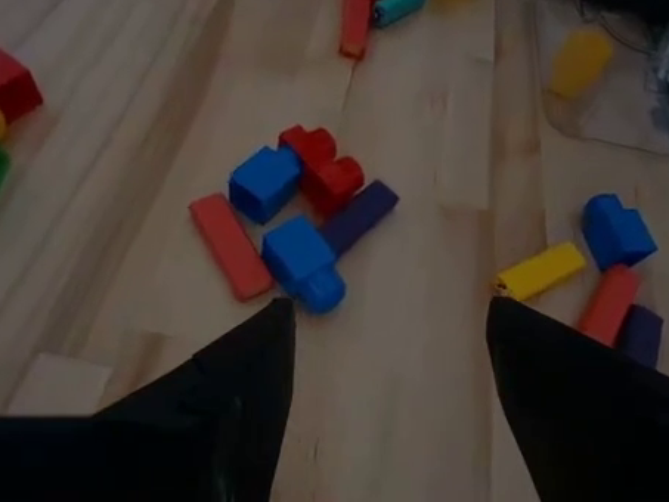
1. What direction should the gripper shift laterally to get farther from the red block seen at (235, 253)? Return JSON.
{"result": "right"}
2. which object is farther from the fingertips, the yellow block seen at (536, 273) or the blue block seen at (297, 251)? just the name please. Return JSON.
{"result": "yellow block"}
